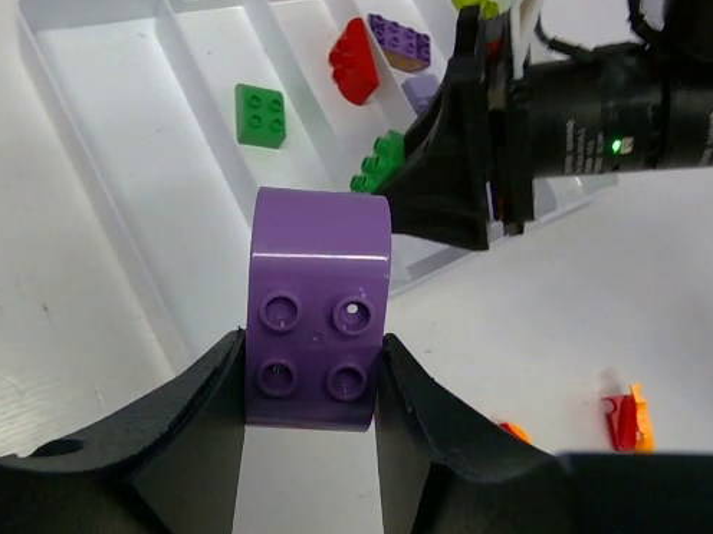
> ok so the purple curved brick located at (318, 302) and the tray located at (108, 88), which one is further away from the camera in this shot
the tray
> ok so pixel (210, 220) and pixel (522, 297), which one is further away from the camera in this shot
pixel (522, 297)
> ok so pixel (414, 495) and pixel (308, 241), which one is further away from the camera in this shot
pixel (308, 241)
